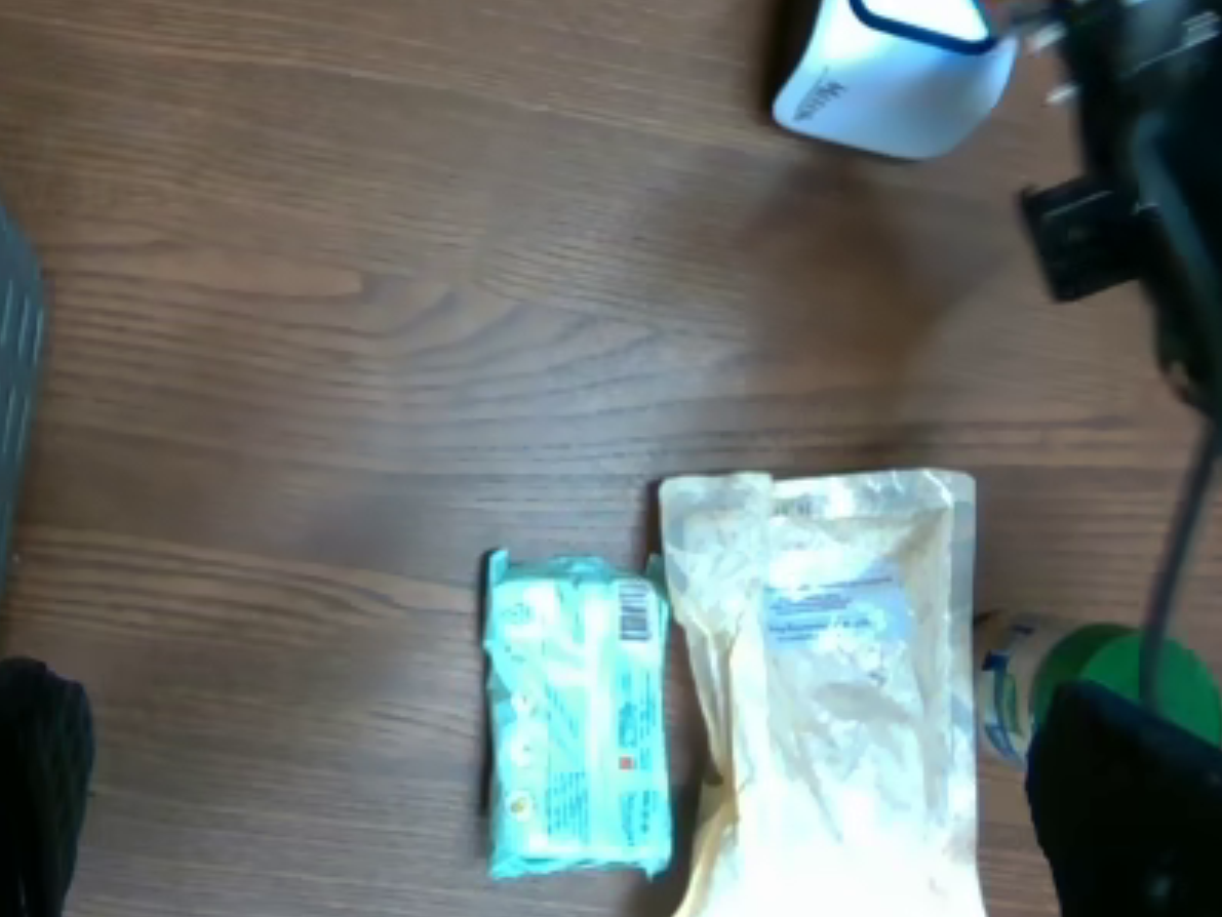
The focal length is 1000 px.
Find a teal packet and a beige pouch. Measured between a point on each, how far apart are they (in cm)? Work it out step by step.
Teal packet: at (580, 613), depth ≈ 40.3 cm
Beige pouch: at (817, 564), depth ≈ 42.4 cm
Difference across the image ≈ 10.2 cm
Depth difference = 42.4 − 40.3 = 2.1 cm
Distance = √(difference across the image² + depth difference²) = √(10.2² + 2.1²) = 10.4 cm
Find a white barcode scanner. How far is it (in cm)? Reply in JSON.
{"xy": [894, 72], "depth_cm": 42.0}
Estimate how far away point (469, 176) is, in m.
0.445
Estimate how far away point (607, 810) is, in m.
0.387
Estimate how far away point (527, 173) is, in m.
0.450
